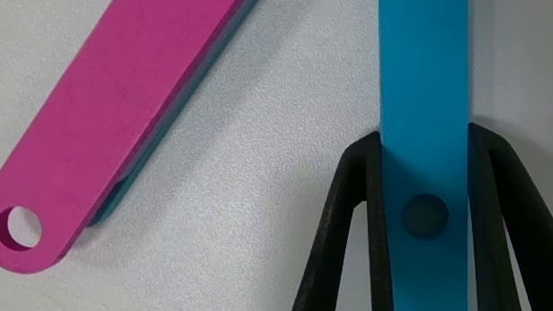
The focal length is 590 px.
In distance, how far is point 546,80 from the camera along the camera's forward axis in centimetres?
11.8

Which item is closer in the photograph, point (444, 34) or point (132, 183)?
point (444, 34)

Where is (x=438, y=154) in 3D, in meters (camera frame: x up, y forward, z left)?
(0.000, 0.116, -0.033)

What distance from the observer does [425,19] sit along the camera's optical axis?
0.374 feet

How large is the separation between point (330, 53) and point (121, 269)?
67 millimetres

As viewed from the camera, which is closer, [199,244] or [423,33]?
[423,33]

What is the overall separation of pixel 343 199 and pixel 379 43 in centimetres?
3.6

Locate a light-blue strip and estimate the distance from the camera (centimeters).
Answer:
[423,79], 11.5 centimeters

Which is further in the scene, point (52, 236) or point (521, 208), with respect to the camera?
point (52, 236)

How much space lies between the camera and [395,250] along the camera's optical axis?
11.9 centimetres

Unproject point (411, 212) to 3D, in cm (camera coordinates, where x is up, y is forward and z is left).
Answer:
(-1.2, 11.8, -2.8)

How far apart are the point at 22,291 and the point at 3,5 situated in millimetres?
63

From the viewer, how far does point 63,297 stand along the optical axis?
5.56 inches

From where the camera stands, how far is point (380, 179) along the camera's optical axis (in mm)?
111

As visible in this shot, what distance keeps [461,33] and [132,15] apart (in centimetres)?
6.4

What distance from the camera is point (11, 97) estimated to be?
139 mm

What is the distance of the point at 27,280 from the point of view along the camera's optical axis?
0.142m

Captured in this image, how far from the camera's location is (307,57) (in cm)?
12.7

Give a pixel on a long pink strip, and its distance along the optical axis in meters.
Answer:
[157, 60], 0.120 meters
